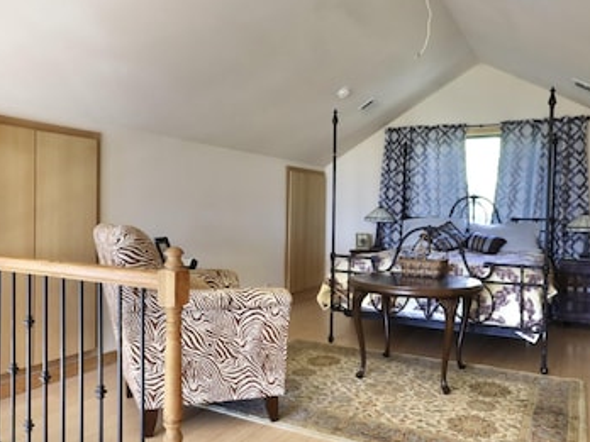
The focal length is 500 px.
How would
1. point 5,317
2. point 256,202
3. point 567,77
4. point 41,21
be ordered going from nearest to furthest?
1. point 41,21
2. point 5,317
3. point 567,77
4. point 256,202

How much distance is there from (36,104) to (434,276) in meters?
2.80

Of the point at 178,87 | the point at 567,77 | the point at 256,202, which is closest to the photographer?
the point at 178,87

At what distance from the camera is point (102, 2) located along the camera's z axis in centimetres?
259

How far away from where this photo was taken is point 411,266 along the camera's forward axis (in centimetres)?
347

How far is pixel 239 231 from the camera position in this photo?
5.15 metres

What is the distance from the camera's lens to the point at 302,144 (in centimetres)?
573

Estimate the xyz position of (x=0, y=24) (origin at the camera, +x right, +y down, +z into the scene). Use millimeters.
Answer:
(-1456, -972, 2465)

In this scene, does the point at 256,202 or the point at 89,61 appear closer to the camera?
the point at 89,61

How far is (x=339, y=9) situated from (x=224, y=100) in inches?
45.7

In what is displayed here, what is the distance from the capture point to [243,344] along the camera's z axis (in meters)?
2.59

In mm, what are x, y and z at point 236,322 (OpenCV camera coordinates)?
(-302, 523, 2575)

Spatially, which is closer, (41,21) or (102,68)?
(41,21)

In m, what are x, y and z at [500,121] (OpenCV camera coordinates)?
(2.30, -1.12, 5.63)

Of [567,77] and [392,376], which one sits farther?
[567,77]

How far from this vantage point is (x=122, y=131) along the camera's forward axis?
381cm

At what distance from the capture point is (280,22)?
3427mm

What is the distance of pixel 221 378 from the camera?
258 cm

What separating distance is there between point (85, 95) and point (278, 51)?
1411 millimetres

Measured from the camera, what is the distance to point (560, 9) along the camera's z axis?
291 cm

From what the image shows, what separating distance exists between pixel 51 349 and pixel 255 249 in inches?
96.3

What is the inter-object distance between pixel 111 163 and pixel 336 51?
1992 millimetres

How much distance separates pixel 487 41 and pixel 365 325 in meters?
2.87
